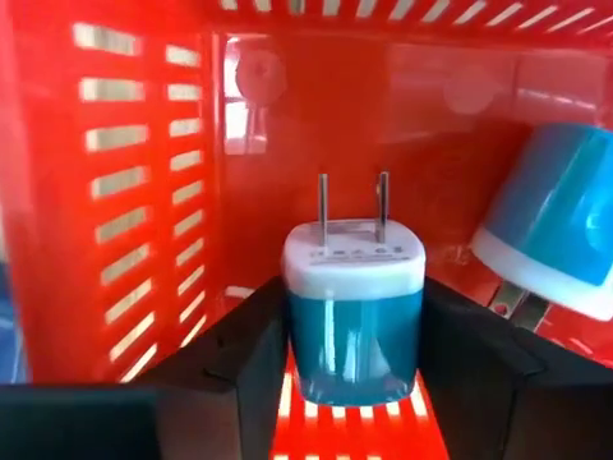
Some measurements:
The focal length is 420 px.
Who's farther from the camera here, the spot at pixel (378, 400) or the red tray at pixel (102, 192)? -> spot at pixel (378, 400)
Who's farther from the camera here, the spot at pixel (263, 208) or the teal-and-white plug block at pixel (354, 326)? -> spot at pixel (263, 208)
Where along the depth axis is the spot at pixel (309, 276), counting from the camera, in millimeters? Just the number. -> 89
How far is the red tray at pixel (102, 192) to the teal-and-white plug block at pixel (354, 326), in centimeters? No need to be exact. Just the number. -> 6
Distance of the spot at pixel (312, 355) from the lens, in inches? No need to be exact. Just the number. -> 4
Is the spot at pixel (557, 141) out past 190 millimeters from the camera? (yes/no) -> No
